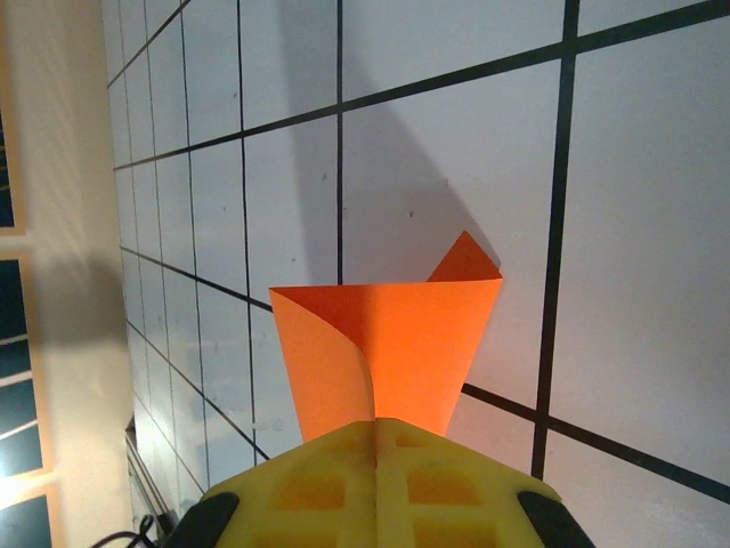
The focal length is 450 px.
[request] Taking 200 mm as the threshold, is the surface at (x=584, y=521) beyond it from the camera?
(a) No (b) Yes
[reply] (a)
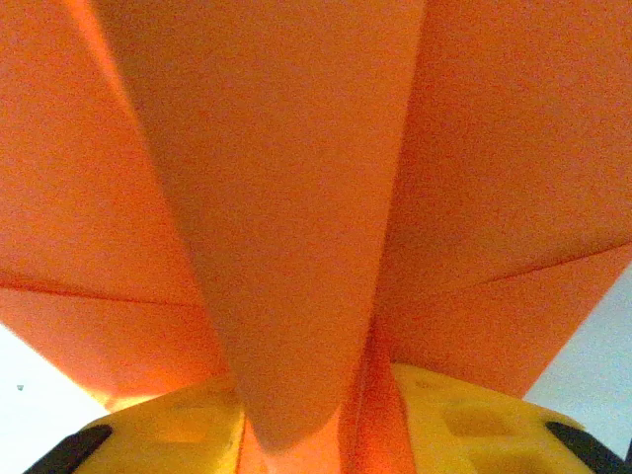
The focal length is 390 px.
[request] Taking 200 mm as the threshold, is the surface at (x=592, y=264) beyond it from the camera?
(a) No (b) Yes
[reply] (a)
